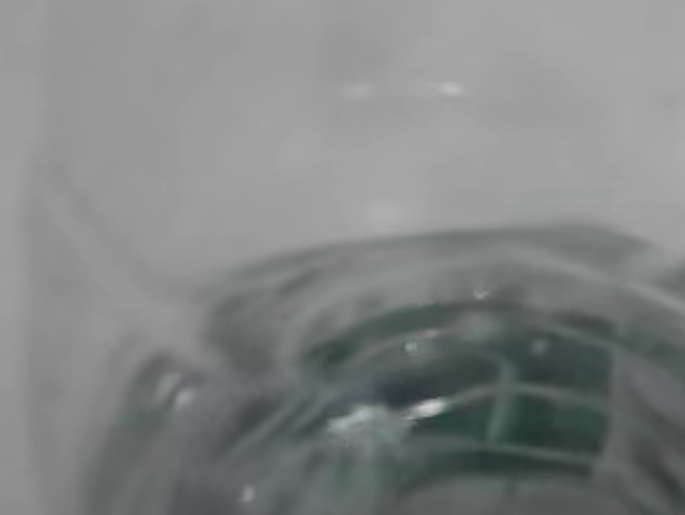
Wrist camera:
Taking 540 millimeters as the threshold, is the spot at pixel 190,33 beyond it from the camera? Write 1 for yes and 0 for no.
0
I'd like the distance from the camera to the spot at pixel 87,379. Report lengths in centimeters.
22.6 centimeters
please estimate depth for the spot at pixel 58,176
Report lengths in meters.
0.279 meters
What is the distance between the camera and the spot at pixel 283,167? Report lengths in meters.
0.278 meters
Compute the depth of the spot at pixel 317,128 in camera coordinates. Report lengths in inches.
11.4 inches
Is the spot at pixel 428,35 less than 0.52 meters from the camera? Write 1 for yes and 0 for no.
1
